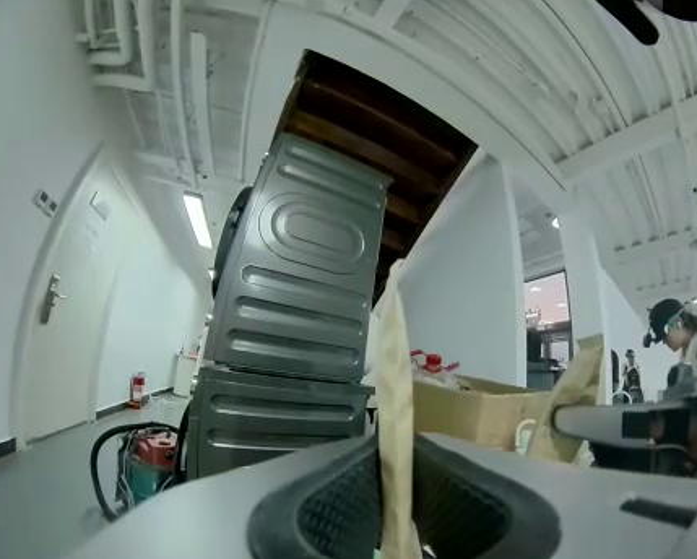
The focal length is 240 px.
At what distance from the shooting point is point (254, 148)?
1.790 meters

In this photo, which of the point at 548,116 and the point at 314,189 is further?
the point at 548,116

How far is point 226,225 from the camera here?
79.1cm

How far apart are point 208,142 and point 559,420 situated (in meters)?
2.268

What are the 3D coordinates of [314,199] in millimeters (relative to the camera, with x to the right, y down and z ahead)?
(-120, -275, 850)

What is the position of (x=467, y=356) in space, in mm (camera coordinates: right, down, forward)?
(707, 458, 1306)

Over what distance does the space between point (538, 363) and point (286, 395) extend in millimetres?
1461

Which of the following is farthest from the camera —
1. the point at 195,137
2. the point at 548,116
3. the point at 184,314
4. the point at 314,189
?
the point at 184,314

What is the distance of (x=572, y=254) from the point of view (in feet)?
5.045

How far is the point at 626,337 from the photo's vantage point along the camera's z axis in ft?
7.993

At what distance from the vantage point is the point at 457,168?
1656 millimetres

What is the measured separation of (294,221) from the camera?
80.1cm

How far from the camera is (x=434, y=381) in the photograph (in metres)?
0.795

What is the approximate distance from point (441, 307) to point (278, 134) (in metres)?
1.568

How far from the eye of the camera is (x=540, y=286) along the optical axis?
3427 mm

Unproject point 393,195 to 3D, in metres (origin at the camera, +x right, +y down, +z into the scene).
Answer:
(0.339, -0.662, 1.886)

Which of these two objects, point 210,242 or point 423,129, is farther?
point 210,242

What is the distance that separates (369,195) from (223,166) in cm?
187.4

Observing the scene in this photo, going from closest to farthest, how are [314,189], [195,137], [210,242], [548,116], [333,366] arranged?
[333,366] < [314,189] < [548,116] < [195,137] < [210,242]

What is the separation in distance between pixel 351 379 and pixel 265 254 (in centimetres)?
46.0

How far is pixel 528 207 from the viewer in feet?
7.594

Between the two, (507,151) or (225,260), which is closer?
(225,260)

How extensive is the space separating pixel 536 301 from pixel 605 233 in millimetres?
1742
